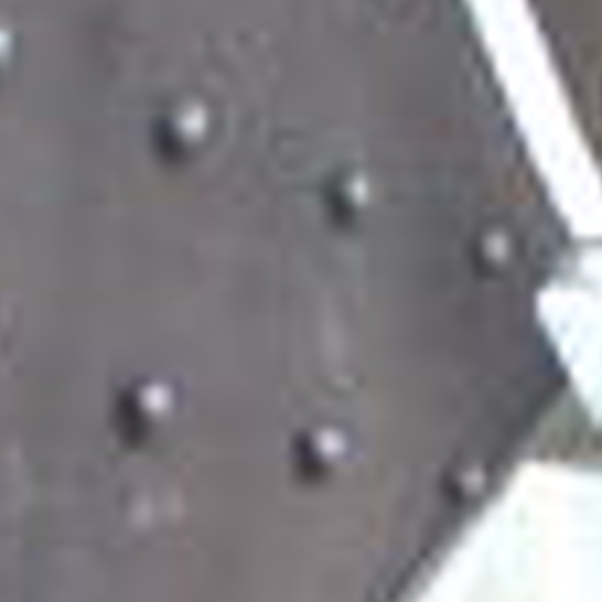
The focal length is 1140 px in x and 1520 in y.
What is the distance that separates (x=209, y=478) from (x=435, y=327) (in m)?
0.037

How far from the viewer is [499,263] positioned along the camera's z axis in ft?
0.524

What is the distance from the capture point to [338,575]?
0.144m

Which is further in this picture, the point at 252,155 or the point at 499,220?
the point at 499,220

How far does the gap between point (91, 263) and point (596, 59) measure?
86 millimetres

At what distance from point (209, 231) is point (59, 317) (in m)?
0.020

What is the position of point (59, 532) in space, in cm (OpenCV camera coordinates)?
(-2.7, 1.9, 12.4)

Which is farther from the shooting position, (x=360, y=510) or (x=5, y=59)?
(x=360, y=510)

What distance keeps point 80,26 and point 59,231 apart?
1.7 centimetres

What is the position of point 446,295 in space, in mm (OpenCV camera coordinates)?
(20, -1, 154)

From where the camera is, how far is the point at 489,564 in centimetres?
15.3

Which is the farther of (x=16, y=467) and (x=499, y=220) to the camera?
(x=499, y=220)

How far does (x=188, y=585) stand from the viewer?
0.133 m

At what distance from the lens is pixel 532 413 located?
0.163 m

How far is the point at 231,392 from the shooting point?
0.136m

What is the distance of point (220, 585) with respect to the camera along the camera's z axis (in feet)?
0.443

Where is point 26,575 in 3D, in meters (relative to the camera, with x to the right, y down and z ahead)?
(-0.030, 0.022, 0.122)

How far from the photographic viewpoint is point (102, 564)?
0.416 ft

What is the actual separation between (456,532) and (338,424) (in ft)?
0.073

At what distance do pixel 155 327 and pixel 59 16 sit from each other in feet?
0.094

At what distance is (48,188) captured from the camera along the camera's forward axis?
12.3cm
